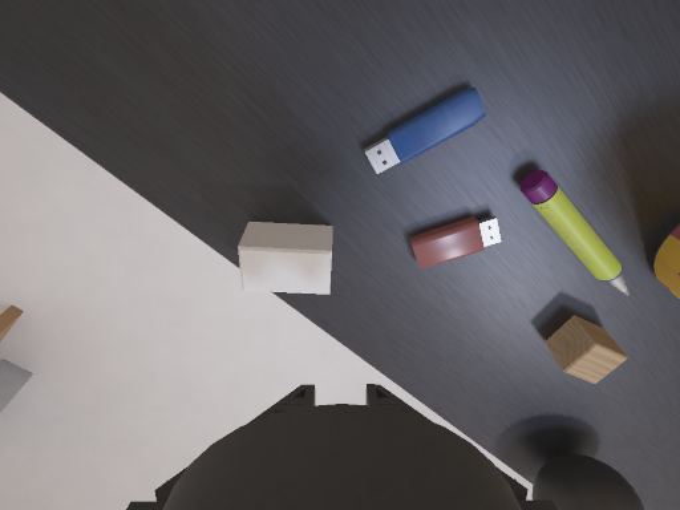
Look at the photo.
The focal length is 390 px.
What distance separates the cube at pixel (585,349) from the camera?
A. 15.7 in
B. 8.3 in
B
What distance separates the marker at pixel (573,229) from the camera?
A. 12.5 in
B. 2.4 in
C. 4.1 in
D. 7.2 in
D
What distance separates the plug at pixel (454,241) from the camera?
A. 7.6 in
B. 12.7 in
A
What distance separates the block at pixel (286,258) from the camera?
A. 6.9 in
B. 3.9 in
A
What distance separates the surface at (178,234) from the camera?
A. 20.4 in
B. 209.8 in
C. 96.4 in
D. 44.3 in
D
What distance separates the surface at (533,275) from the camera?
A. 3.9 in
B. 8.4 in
B
